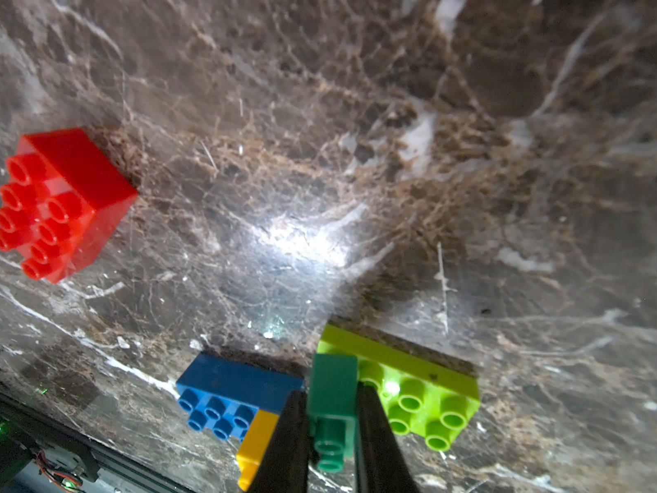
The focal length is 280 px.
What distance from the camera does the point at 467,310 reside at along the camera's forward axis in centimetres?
9.6

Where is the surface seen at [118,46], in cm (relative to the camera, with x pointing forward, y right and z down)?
(9.0, -6.9, -6.1)

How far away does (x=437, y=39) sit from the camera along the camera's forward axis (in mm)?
66

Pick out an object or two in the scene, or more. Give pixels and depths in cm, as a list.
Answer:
- lime-green brick (408,392): 10.3 cm
- tiny dark-green brick (333,396): 8.6 cm

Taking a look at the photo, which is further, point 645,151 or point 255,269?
point 255,269

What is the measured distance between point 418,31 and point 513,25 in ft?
0.068

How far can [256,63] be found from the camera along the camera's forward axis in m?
0.081

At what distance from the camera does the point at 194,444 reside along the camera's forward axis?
8.71 inches

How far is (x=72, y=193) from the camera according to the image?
0.100m

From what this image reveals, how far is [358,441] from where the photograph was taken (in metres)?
0.080

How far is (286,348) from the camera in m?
0.134

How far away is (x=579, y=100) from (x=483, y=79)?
2.2cm

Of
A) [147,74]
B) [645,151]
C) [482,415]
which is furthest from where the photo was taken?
[482,415]

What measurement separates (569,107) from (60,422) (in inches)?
18.41

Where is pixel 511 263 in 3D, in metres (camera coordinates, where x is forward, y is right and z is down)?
(0.085, 0.057, 0.005)

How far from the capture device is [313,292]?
0.372 ft

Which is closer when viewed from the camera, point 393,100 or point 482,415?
point 393,100

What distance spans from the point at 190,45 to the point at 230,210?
1.95 inches
